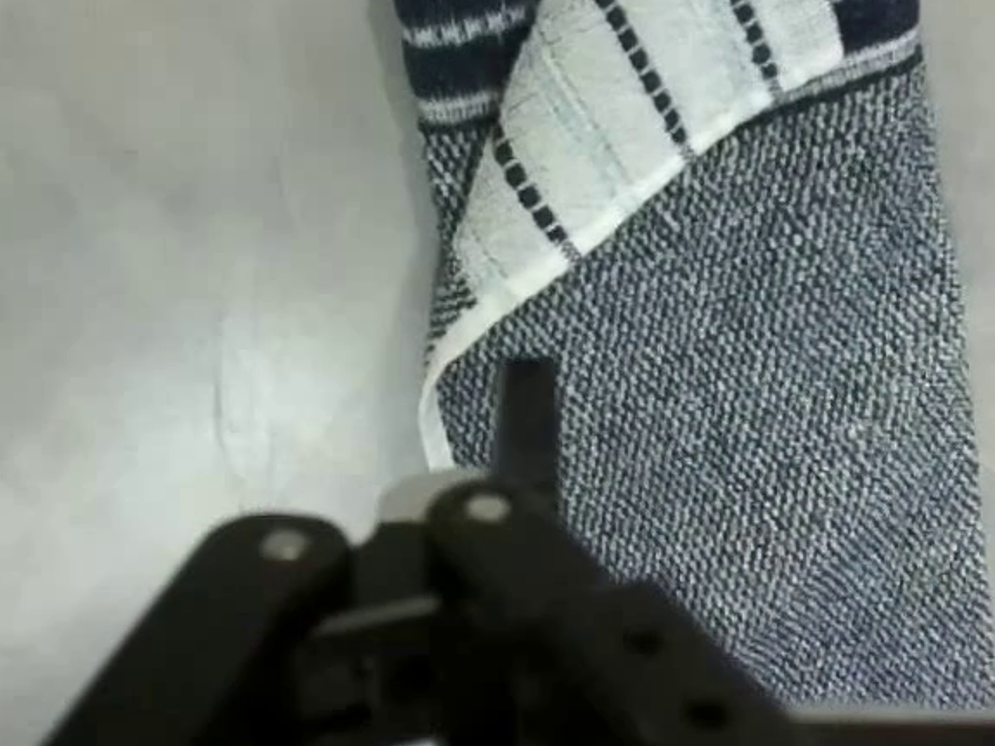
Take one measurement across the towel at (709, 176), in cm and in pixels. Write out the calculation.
Real size ~ 13.3 cm
Edges: (436, 206), (933, 152)
Size in the image = sqrt((933 - 436)**2 + (206 - 152)**2) = 500 px
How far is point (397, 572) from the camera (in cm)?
12.0
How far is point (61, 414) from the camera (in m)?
0.348
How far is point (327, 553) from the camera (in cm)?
11.4
